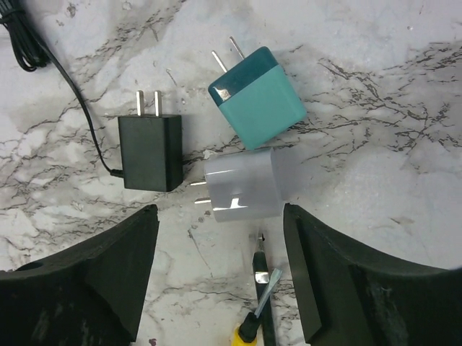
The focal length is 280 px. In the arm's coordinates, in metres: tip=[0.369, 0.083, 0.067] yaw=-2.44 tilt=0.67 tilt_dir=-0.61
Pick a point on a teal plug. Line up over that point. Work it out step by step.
Teal plug: at (254, 94)
Going straight down, the gripper lands at: (232, 197)
Offset right in the image: about 0.015 m
Offset up in the image: about 0.061 m
Image right, in the arm's axes = (cos(yaw), sin(yaw)) = (cos(-2.44), sin(-2.44)) = (-0.764, -0.645)
Image up, in the arm's axes = (-sin(yaw), cos(yaw)) = (0.645, -0.764)
Move = offset right * image right + offset up * image up = 0.015 * (-0.764, -0.645) + 0.061 * (0.645, -0.764) = (0.028, -0.056) m
Target = tip + move = (0.369, 0.083) + (0.028, -0.056) = (0.397, 0.027) m
Length of the move = sqrt(0.028^2 + (-0.056)^2) = 0.063 m
Lined up already (within 0.02 m)? 0.063 >= 0.02, so no
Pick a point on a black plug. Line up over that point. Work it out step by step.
Black plug: at (151, 138)
Going straight down, the gripper lands at: (232, 197)
Offset right in the image: about -0.051 m
Offset up in the image: about 0.036 m
Image right, in the arm's axes = (cos(yaw), sin(yaw)) = (cos(-2.44), sin(-2.44)) = (-0.764, -0.645)
Image up, in the arm's axes = (-sin(yaw), cos(yaw)) = (0.645, -0.764)
Move = offset right * image right + offset up * image up = -0.051 * (-0.764, -0.645) + 0.036 * (0.645, -0.764) = (0.062, 0.005) m
Target = tip + move = (0.369, 0.083) + (0.062, 0.005) = (0.431, 0.088) m
Length of the move = sqrt(0.062^2 + 0.005^2) = 0.062 m
Lined up already (within 0.02 m)? 0.062 >= 0.02, so no
